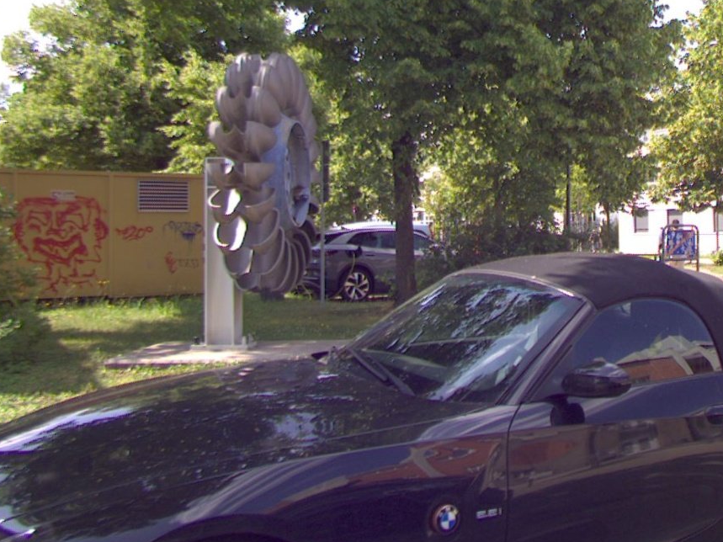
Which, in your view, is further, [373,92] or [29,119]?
[29,119]

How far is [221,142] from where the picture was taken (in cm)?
816

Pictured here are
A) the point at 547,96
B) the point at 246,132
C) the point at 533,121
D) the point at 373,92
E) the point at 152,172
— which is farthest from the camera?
the point at 152,172

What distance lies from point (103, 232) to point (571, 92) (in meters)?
11.1

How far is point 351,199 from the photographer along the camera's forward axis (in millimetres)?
45745

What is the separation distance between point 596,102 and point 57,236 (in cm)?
1178

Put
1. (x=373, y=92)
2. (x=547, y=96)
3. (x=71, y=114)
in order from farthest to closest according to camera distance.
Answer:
(x=71, y=114), (x=373, y=92), (x=547, y=96)

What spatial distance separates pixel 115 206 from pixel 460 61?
31.6ft

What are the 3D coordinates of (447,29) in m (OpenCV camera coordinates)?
(1.31, -3.54, 12.58)

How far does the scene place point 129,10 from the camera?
29.1 meters

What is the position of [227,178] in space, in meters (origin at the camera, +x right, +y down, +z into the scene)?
(-1.21, -0.84, 8.14)

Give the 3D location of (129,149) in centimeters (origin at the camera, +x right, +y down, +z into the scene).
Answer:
(-715, -372, 2798)

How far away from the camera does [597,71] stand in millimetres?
10008

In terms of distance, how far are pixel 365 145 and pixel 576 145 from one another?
4.38 metres

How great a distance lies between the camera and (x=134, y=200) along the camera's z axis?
60.2ft

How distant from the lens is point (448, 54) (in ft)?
37.0

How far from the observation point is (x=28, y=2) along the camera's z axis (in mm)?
30524

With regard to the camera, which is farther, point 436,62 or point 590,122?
point 436,62

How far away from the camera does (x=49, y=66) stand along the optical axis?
97.6ft

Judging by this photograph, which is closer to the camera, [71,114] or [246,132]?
[246,132]

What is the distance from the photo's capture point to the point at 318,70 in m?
12.5

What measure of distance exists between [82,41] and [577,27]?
916 inches

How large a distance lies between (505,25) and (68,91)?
2334cm
